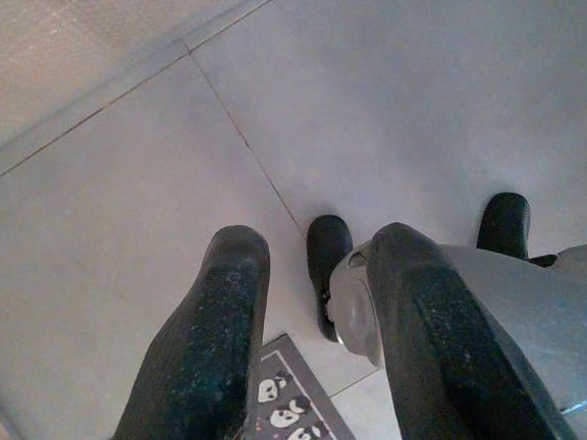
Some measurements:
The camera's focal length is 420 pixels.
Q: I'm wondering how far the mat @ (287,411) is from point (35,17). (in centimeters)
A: 61.8
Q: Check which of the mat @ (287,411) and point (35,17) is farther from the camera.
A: mat @ (287,411)
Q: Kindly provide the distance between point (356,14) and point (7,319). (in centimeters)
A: 71.9
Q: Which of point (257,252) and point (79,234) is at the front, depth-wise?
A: point (257,252)
